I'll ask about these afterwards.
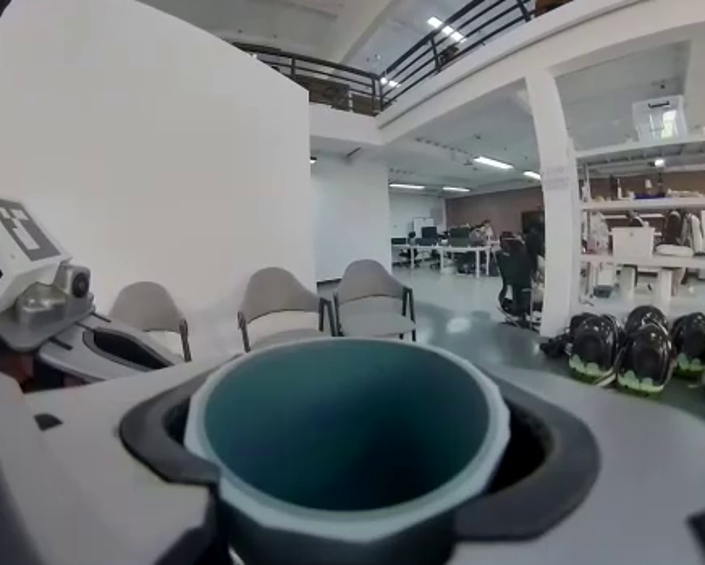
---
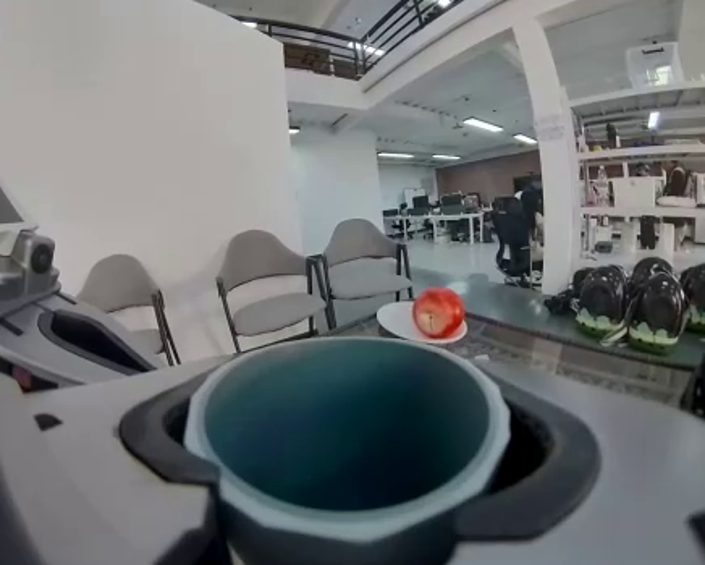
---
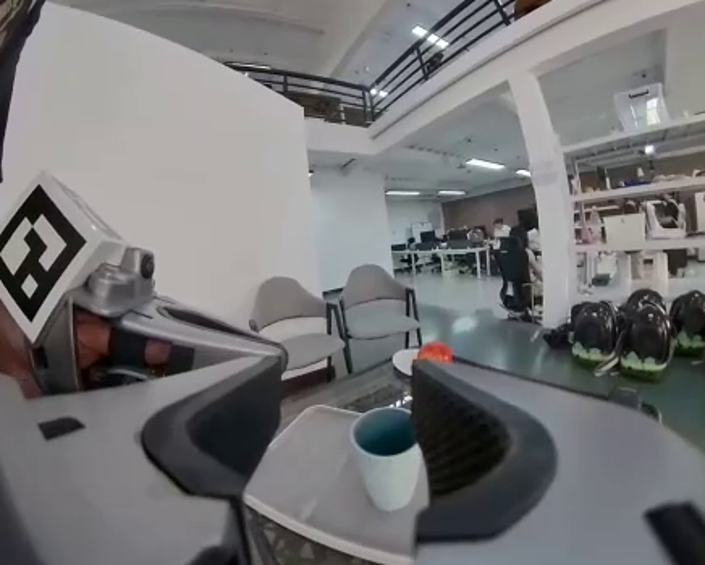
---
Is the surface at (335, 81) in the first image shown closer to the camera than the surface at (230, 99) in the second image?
no
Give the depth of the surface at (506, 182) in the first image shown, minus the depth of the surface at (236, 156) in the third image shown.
3.78 meters
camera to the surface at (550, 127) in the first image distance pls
around 1.45 meters
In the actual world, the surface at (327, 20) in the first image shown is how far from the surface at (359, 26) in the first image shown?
around 1.41 meters
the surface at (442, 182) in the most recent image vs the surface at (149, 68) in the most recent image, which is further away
the surface at (442, 182) in the most recent image
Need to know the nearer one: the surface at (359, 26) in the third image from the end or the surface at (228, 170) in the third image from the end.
the surface at (228, 170) in the third image from the end
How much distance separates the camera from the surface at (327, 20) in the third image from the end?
around 3.76 meters
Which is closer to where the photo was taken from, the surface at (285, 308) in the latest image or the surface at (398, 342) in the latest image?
the surface at (285, 308) in the latest image
